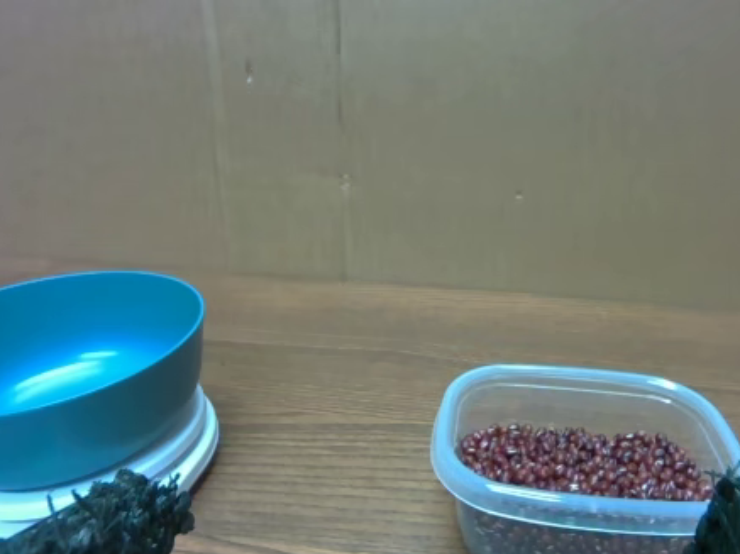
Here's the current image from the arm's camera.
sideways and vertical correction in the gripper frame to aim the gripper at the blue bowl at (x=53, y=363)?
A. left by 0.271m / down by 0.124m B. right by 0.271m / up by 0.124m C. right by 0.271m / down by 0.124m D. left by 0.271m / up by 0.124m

A

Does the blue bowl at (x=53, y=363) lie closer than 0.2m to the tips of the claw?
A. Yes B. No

B

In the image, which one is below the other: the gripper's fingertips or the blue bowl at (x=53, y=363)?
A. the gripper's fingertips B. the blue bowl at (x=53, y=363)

A

